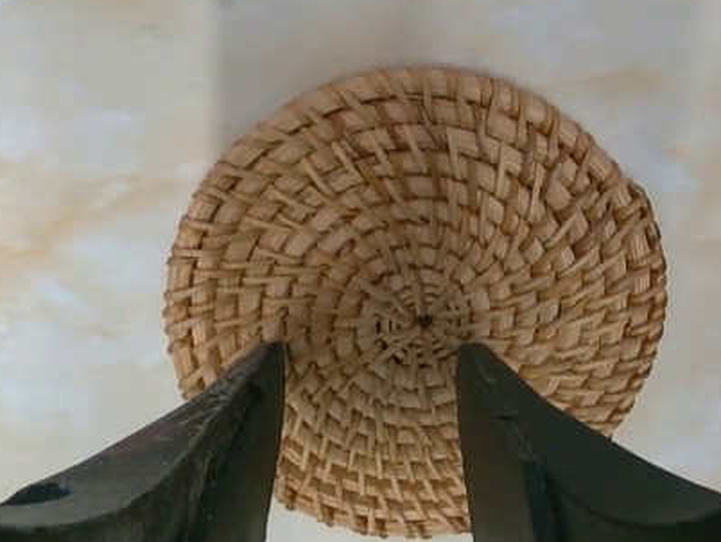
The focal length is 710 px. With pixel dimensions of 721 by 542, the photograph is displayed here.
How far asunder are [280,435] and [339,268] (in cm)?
3.5

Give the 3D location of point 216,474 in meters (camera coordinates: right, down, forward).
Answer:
(-0.018, 0.025, 0.087)

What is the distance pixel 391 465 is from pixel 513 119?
0.078 metres

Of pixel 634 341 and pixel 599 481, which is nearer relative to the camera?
pixel 599 481

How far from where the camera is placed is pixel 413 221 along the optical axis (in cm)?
13.9

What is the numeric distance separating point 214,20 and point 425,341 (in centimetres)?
7.7

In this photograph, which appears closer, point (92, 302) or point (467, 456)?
point (467, 456)

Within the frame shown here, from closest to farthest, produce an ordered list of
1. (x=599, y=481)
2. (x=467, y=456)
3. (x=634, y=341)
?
(x=599, y=481) → (x=467, y=456) → (x=634, y=341)

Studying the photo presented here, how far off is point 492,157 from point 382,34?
3.2 centimetres

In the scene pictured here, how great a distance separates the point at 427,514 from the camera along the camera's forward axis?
6.23 inches

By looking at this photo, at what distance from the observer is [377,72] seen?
0.439ft

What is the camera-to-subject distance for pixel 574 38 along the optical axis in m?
0.135

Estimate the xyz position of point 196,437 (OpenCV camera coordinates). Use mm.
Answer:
(-21, 21, 91)

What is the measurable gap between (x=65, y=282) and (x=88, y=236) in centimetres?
1.2

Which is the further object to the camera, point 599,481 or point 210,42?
point 210,42

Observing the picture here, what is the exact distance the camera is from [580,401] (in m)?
0.151

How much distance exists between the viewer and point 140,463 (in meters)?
0.082

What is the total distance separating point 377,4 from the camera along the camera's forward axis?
0.134 m

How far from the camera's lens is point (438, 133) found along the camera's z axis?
13.5cm

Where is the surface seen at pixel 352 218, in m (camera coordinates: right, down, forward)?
(-0.001, -0.011, 0.140)

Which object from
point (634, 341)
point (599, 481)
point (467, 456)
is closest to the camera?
point (599, 481)

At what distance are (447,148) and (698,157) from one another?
5.4 centimetres

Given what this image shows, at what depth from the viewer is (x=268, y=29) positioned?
0.444 ft
